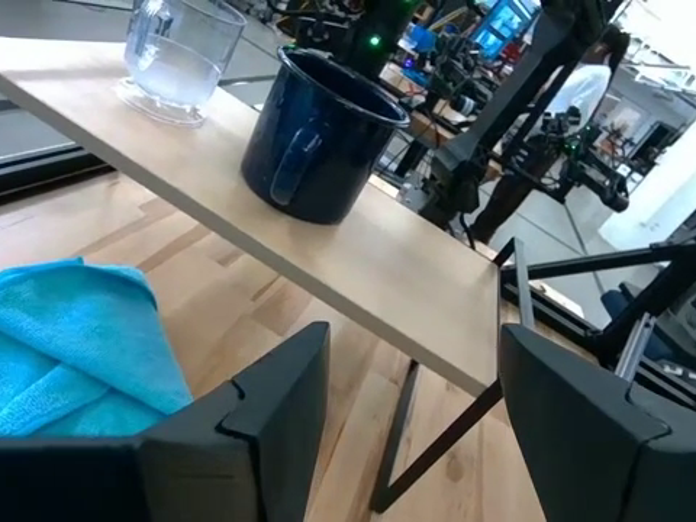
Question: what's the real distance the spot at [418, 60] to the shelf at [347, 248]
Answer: ~1965 mm

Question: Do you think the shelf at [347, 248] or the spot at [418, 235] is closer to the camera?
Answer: the shelf at [347, 248]

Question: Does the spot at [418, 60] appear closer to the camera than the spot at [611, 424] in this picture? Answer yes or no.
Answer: no

